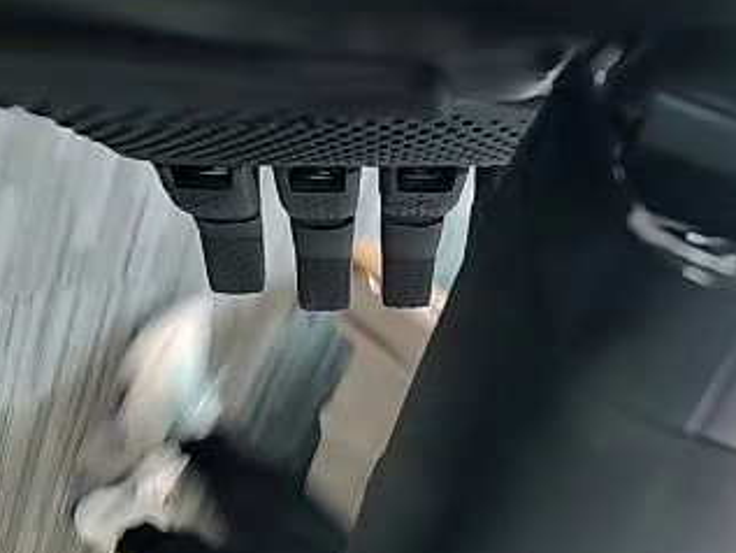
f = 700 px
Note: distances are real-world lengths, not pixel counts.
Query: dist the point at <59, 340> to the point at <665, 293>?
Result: Close to 120 centimetres.
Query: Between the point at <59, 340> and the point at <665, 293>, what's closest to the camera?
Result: The closer one is the point at <665, 293>.
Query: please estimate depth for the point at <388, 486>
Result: It's roughly 8 centimetres from the lens.
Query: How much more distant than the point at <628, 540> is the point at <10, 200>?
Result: 89 centimetres more distance.
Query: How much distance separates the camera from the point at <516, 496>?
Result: Roughly 7 centimetres.
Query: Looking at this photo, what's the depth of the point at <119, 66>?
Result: It's 7 centimetres away.
